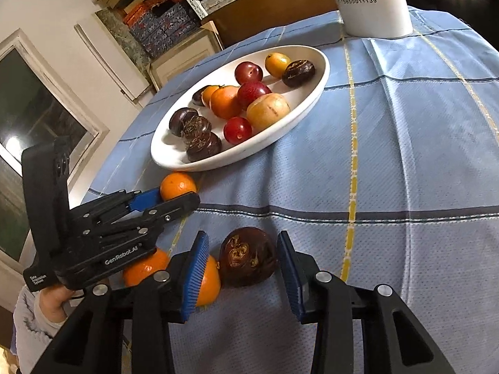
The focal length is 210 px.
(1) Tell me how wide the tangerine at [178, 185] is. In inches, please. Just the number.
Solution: 1.4
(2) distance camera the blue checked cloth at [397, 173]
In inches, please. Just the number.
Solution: 4.9
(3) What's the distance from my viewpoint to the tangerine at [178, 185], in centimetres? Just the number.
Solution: 19.1
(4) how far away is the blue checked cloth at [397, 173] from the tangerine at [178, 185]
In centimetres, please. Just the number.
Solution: 18.5
